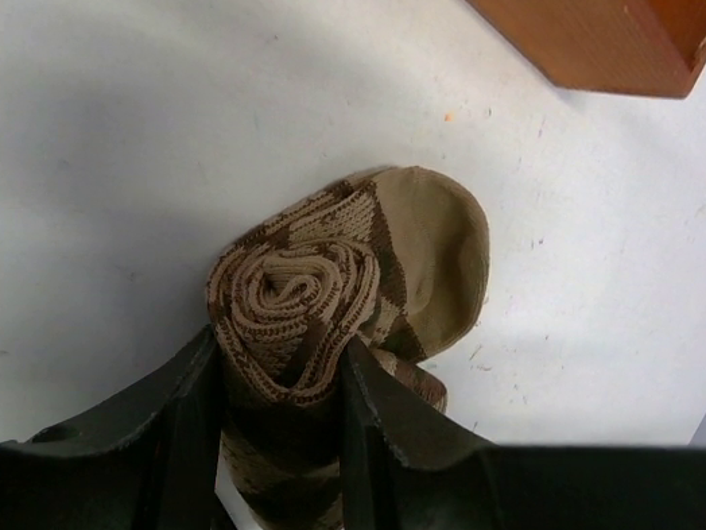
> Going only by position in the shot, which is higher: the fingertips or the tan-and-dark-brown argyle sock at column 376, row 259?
In the shot, the tan-and-dark-brown argyle sock at column 376, row 259 appears higher than the fingertips.
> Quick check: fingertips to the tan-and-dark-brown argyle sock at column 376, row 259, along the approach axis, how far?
Approx. 2.6 centimeters.
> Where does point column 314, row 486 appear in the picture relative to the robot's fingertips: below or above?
Point column 314, row 486 appears below the robot's fingertips in the picture.
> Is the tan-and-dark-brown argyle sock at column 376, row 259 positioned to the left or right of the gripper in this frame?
My answer: right.
